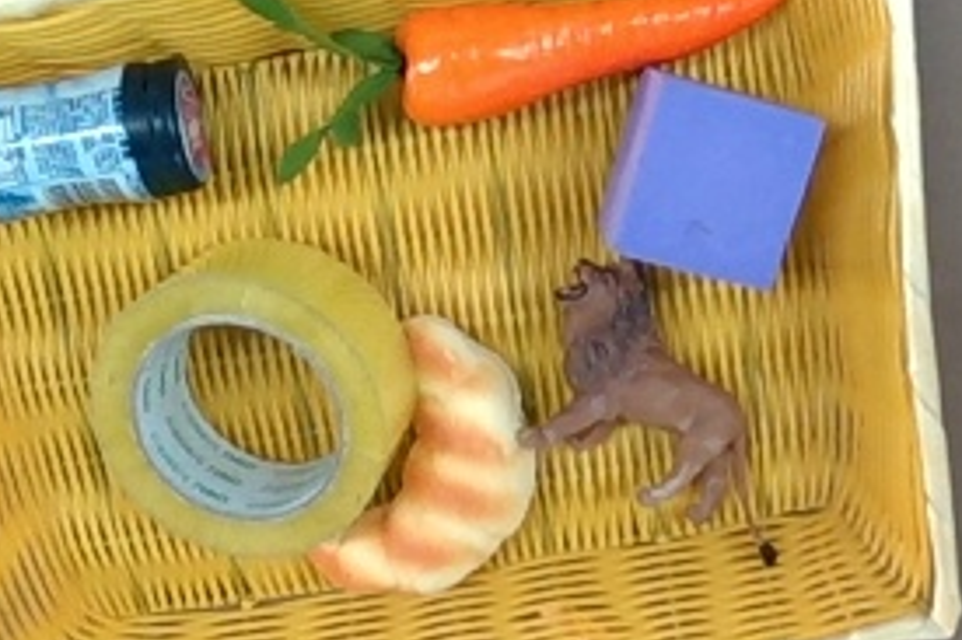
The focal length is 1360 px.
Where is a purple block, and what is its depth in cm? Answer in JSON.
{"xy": [715, 162], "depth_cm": 46.1}
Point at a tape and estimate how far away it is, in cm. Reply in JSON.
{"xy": [218, 494], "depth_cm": 51.7}
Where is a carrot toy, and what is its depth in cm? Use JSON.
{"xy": [460, 61], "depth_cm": 47.4}
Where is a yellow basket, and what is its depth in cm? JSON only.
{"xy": [99, 638], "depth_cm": 57.0}
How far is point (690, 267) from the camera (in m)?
0.472
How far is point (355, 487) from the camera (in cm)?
49.5
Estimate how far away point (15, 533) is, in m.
0.548
